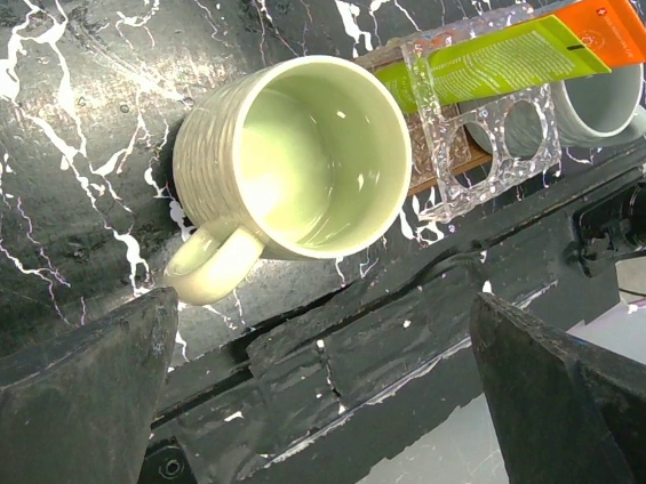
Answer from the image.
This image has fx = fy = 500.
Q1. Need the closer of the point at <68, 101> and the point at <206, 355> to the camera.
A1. Should be the point at <68, 101>.

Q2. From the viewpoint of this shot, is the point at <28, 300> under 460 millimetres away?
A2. yes

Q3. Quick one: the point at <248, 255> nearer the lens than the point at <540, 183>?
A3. yes

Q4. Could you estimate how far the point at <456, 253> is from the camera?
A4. The point at <456, 253> sits about 419 millimetres away.

